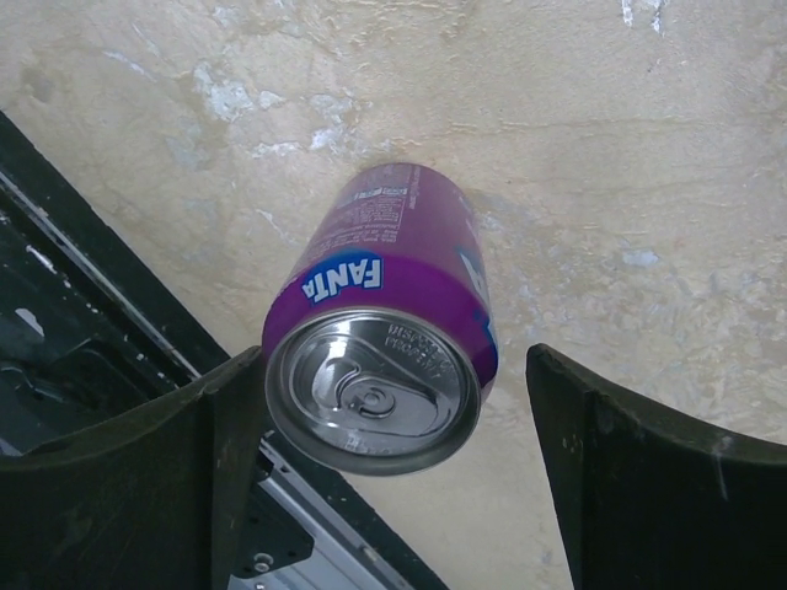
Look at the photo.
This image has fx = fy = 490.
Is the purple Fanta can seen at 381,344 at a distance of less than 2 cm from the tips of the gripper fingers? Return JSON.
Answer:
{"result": false}
